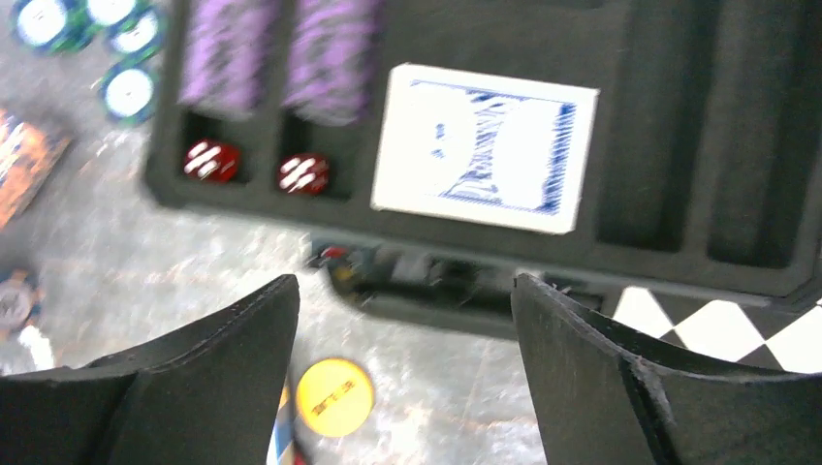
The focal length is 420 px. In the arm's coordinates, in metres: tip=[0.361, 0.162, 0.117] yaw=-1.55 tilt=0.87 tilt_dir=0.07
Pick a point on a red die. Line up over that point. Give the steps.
Red die: pixel (212, 157)
Where the gripper would land: (418, 258)
Error right in the image ≈ -0.103 m
Error up in the image ≈ 0.054 m
Image right, in the arm's axes = (cos(yaw), sin(yaw)) = (cos(-1.55), sin(-1.55)) = (0.021, -1.000)
Image up, in the arm's axes = (-sin(yaw), cos(yaw)) = (1.000, 0.021)
Move = error right × image right + error up × image up = -0.103 × (0.021, -1.000) + 0.054 × (1.000, 0.021) = (0.052, 0.104) m
New position = tip + move = (0.361, 0.162) + (0.052, 0.104) = (0.413, 0.266) m
Length of the move = √(0.052² + 0.104²) = 0.116 m
Lined up before moving (within 0.02 m)? 0.116 ≥ 0.02, so no
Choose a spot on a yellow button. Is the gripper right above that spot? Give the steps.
Yellow button: pixel (334, 387)
Where the gripper would land: (418, 258)
Error right in the image ≈ -0.053 m
Error up in the image ≈ -0.083 m
Image right, in the arm's axes = (cos(yaw), sin(yaw)) = (cos(-1.55), sin(-1.55)) = (0.021, -1.000)
Image up, in the arm's axes = (-sin(yaw), cos(yaw)) = (1.000, 0.021)
Move = error right × image right + error up × image up = -0.053 × (0.021, -1.000) + (-0.083) × (1.000, 0.021) = (-0.084, 0.051) m
New position = tip + move = (0.361, 0.162) + (-0.084, 0.051) = (0.277, 0.213) m
Length of the move = √((-0.084)² + 0.051²) = 0.098 m
Lined up (within 0.02 m)? 0.098 ≥ 0.02, so no
